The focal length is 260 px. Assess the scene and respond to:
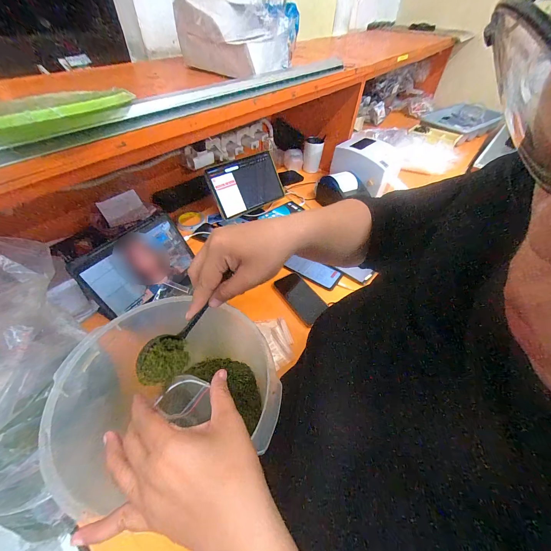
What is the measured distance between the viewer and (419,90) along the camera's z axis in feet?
5.846

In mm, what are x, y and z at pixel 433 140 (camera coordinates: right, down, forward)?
(775, -665, 1276)

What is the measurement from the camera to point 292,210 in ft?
3.158

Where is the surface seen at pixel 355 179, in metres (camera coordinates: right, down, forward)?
(0.289, -0.349, 0.943)

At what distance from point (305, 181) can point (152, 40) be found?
763 millimetres

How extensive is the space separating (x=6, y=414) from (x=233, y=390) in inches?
10.22

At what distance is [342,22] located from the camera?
1.532m

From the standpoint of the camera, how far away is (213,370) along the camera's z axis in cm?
44.3

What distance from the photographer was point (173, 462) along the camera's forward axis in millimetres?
185

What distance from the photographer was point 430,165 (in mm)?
1199

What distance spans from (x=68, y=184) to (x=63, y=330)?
0.575m

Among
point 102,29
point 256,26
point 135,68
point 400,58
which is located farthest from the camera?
point 400,58

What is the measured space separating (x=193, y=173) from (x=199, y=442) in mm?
927

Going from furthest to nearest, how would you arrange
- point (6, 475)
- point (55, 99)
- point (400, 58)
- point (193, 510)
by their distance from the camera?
1. point (400, 58)
2. point (55, 99)
3. point (6, 475)
4. point (193, 510)

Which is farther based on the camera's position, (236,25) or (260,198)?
(260,198)

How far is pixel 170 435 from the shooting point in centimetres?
20.1

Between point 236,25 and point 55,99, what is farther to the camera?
point 236,25

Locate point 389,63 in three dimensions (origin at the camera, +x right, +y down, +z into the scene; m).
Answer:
(0.417, -0.778, 0.955)

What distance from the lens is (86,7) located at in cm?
73.8

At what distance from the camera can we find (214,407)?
23.3cm

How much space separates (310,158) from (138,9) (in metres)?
0.782

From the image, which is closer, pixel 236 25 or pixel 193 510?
pixel 193 510

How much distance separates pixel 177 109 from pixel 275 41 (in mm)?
313
